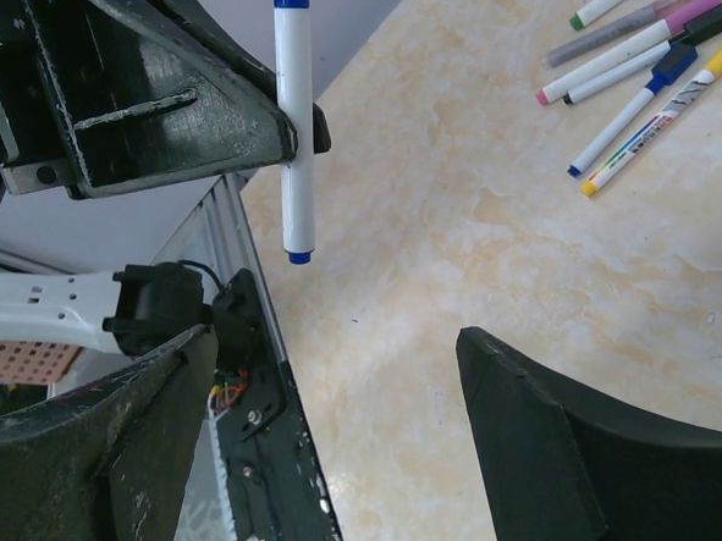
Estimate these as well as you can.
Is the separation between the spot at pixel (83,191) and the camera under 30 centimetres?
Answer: Yep.
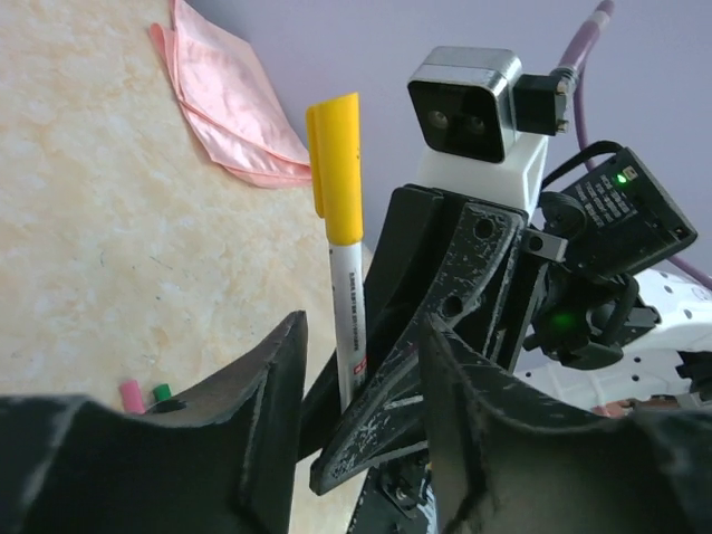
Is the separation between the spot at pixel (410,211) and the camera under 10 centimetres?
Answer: Nope.
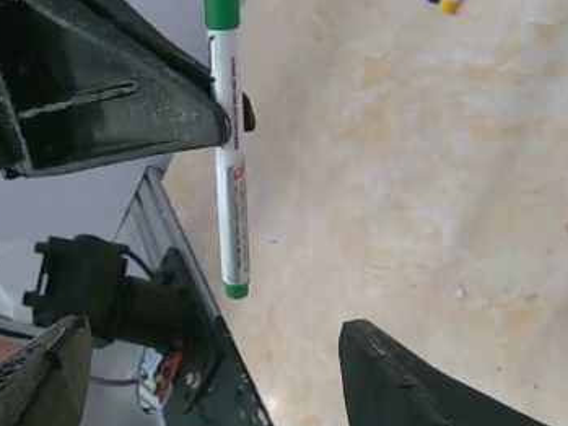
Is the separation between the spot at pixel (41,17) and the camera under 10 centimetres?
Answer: Nope.
